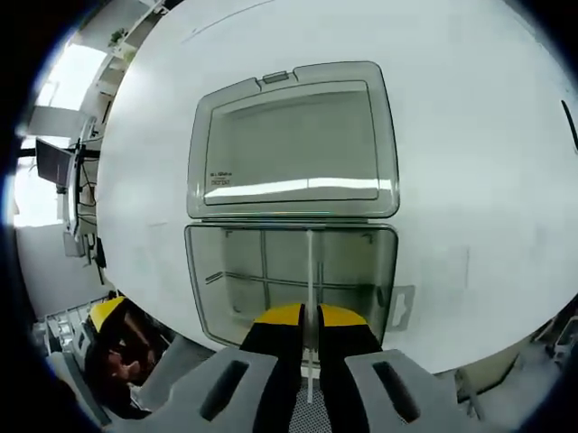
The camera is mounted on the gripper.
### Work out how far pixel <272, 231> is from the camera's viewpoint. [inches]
~6.6 inches

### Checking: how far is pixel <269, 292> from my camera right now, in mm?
~175 millimetres

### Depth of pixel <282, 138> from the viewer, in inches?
~5.7 inches

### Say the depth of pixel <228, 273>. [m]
~0.185 metres

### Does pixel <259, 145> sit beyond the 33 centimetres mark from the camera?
no

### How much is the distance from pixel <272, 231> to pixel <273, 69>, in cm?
~17.6 centimetres

